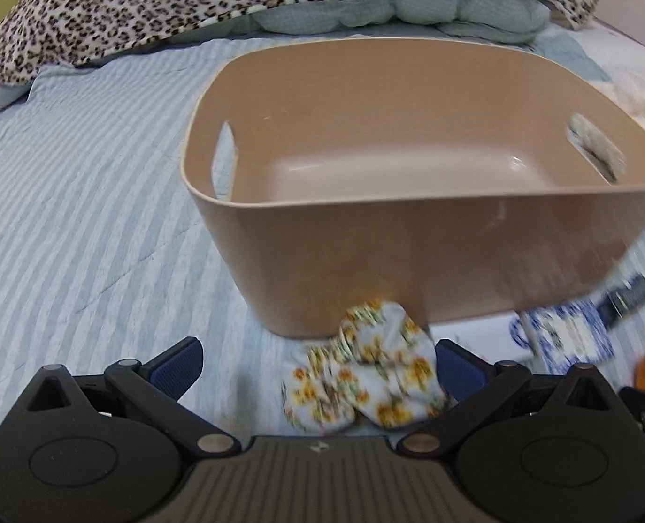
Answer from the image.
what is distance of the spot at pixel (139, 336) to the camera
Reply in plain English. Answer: Looks like 7.9 in.
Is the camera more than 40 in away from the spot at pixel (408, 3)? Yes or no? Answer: No.
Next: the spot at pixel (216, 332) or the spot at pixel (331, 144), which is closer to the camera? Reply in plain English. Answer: It looks like the spot at pixel (216, 332) is nearer.
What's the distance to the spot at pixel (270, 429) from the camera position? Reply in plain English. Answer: Around 6.6 in.
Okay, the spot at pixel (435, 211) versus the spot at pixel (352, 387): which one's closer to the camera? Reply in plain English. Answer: Should be the spot at pixel (435, 211).
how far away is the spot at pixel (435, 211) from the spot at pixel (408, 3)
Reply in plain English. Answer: About 27.0 in, straight-line.
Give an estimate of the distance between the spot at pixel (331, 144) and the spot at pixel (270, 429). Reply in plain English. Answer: Around 9.3 in.
